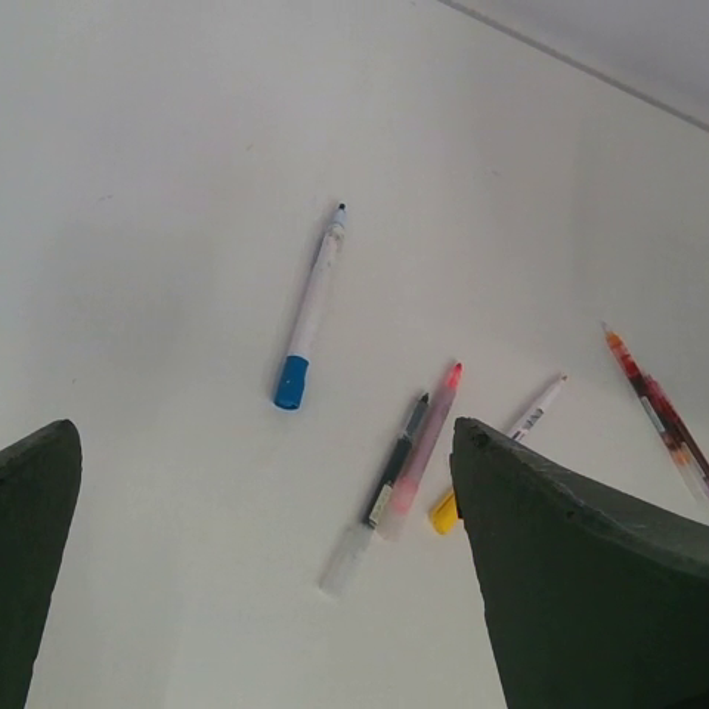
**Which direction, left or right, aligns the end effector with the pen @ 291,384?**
right

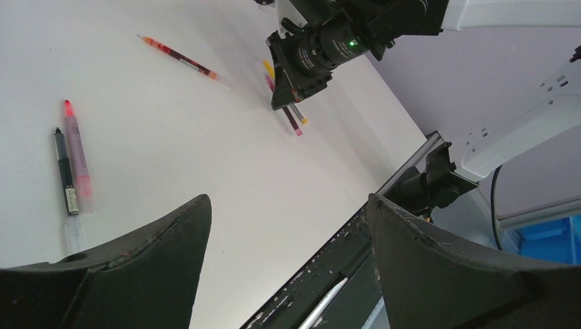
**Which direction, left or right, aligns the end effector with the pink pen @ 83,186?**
left

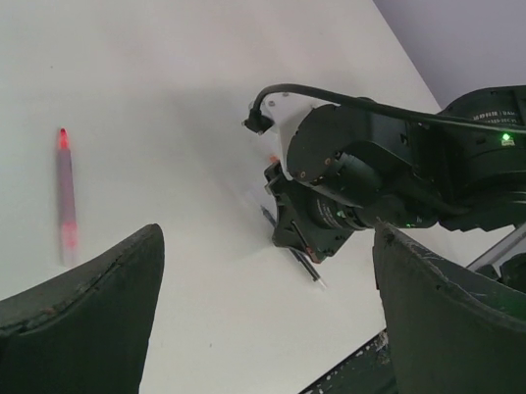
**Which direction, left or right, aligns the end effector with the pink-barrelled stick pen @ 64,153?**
left

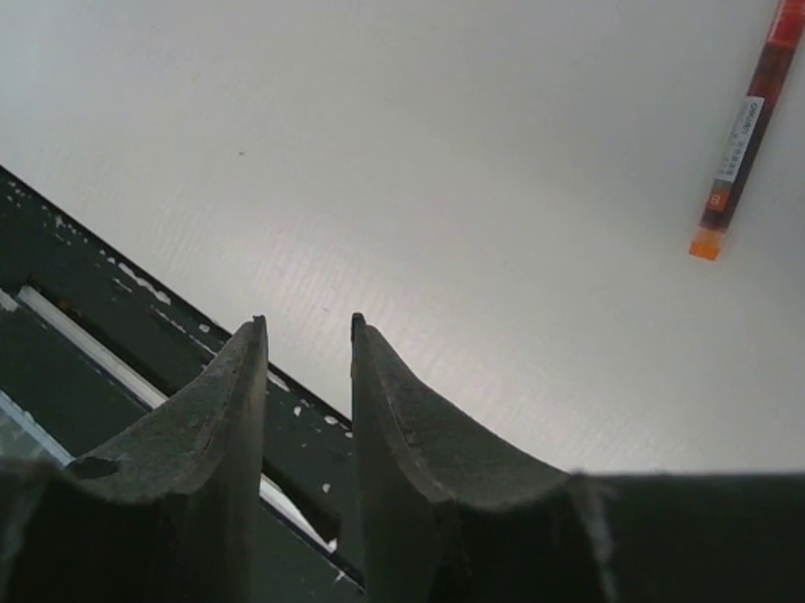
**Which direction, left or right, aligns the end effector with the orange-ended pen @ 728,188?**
right

